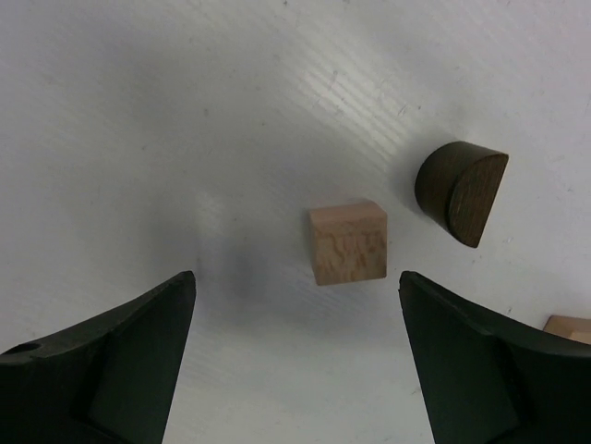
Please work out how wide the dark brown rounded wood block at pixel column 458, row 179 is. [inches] Approximately 1.2 inches.
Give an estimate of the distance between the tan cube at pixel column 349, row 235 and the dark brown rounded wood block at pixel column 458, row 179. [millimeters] Approximately 44 millimeters.
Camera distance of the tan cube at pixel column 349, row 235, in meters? Approximately 0.142 meters.
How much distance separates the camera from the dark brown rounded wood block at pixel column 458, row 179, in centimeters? Approximately 12.3 centimeters.
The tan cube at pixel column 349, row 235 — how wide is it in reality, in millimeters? Approximately 29 millimeters.
